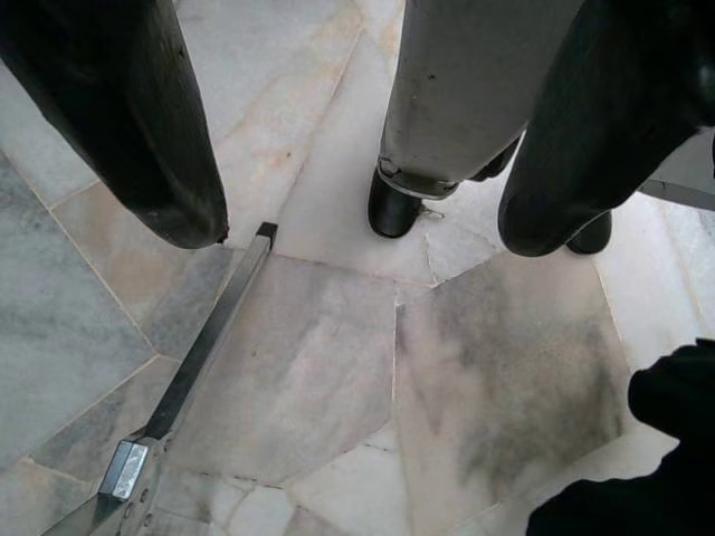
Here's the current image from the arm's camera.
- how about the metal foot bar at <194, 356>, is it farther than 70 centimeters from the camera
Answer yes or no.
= no
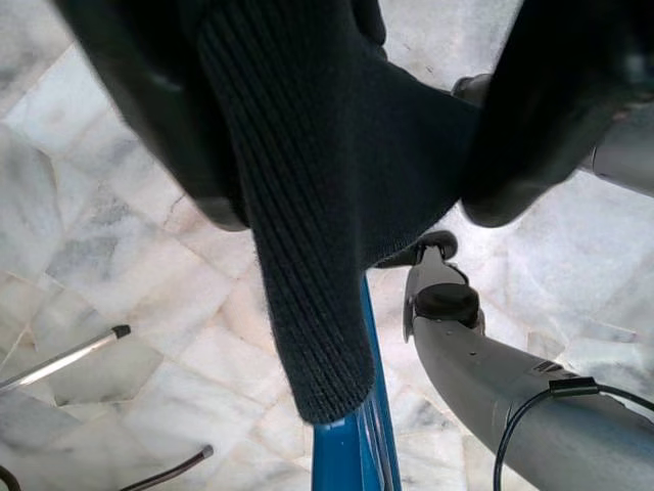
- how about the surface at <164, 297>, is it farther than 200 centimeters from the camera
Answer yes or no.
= no
